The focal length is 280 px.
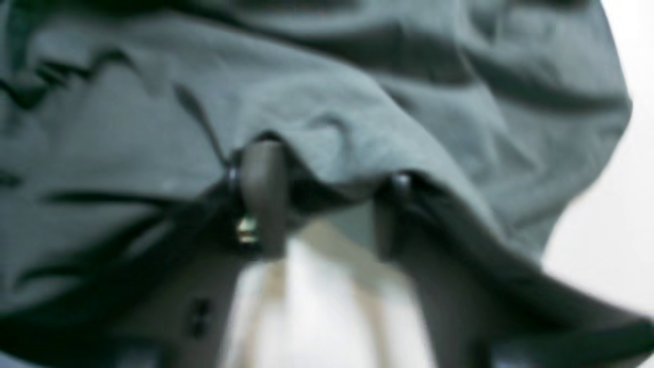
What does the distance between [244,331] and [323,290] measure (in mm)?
47

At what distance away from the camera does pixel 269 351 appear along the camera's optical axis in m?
0.149

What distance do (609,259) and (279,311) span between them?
0.182m

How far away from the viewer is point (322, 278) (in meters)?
0.152

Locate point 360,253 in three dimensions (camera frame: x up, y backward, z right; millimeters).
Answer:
(-38, -152, 18)

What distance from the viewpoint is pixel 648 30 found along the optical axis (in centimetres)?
16.3

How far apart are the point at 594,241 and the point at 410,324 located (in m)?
0.110

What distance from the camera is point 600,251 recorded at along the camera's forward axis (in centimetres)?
15.1

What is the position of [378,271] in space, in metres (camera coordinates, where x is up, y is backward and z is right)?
(-0.047, -0.152, 0.028)

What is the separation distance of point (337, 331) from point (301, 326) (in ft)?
0.064

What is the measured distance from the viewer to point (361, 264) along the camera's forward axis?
152mm

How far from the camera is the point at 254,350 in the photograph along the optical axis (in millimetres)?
148

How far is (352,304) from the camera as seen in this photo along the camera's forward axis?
151 millimetres

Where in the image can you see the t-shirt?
[358,102]

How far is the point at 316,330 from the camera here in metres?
0.150
